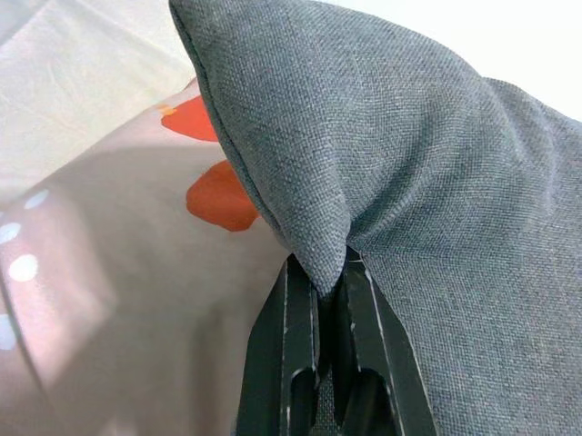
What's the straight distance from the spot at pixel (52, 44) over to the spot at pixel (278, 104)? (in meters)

They're about 0.470 meters apart.

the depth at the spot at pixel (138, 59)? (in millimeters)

The camera is 470 millimeters from the spot at pixel (138, 59).

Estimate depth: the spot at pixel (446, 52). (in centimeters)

Depth: 10.5 centimeters.

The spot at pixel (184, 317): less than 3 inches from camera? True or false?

False.

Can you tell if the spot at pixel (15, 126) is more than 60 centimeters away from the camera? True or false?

False.

